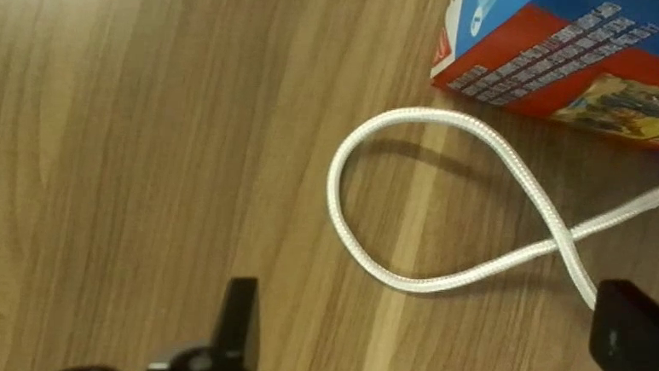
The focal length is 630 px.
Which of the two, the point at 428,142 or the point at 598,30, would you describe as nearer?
the point at 598,30

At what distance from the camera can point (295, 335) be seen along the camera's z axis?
11.56 inches

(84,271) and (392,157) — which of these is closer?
(84,271)

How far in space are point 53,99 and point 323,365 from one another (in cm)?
17.5

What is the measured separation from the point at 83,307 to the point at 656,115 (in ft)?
0.867

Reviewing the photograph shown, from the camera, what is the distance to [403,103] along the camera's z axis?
0.310 metres

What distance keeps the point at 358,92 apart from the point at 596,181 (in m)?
0.131

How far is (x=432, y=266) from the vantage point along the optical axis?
307 mm

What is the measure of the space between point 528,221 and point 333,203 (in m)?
0.100

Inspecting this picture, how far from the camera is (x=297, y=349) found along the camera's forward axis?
0.962 ft

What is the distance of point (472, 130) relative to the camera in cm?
29.7

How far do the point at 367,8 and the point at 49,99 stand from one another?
155 millimetres

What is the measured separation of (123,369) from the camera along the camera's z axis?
0.279m

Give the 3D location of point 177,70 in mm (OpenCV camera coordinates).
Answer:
(-71, -54, 293)

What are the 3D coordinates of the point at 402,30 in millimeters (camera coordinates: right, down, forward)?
(36, -76, 312)

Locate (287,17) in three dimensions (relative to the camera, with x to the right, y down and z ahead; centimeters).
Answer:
(-2.0, -8.0, 30.2)

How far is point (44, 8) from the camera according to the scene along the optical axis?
0.282 m

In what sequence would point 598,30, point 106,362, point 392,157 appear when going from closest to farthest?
point 598,30, point 106,362, point 392,157

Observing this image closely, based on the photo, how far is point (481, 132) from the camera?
11.66 inches

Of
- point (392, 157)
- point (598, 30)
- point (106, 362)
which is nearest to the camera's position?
point (598, 30)

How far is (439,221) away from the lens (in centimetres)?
30.9

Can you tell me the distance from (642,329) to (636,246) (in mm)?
206
